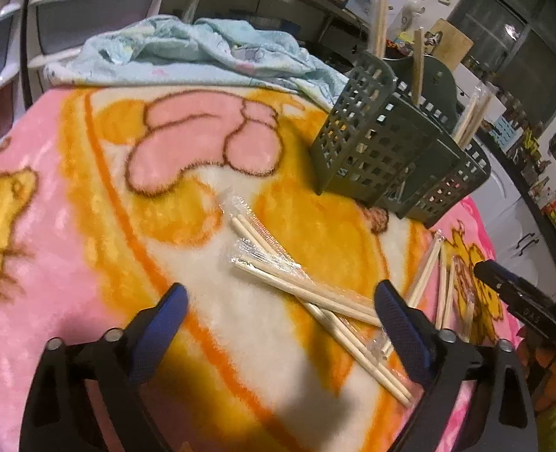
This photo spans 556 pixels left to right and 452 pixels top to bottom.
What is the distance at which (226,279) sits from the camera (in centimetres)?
13.2

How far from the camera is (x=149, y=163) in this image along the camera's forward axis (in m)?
0.153

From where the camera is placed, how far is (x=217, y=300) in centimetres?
12.3

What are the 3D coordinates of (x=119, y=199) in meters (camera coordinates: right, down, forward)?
(-0.101, -0.016, 0.129)

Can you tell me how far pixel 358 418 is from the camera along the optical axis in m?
0.107

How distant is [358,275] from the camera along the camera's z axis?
17.2cm

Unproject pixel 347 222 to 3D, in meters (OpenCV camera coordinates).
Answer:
(0.060, -0.003, 0.201)

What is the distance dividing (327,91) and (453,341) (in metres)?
0.376

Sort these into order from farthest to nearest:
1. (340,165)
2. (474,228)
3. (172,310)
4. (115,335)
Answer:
(474,228) > (340,165) > (172,310) > (115,335)

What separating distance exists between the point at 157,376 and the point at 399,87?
0.292 meters

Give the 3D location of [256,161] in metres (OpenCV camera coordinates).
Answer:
(-0.018, -0.054, 0.198)

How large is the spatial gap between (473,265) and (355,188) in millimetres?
263

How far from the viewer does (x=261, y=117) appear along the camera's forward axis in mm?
244

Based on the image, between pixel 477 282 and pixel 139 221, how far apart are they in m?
0.410

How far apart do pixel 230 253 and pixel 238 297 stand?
0.090ft

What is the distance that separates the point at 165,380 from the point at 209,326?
0.038 m

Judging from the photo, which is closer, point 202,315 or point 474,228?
point 202,315

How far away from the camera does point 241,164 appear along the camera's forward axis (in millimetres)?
189

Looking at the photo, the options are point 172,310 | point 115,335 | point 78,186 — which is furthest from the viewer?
point 78,186

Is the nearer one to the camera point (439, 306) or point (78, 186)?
point (78, 186)

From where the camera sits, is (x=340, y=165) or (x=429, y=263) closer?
(x=340, y=165)

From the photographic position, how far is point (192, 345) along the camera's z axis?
10.4 cm

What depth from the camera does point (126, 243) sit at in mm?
117
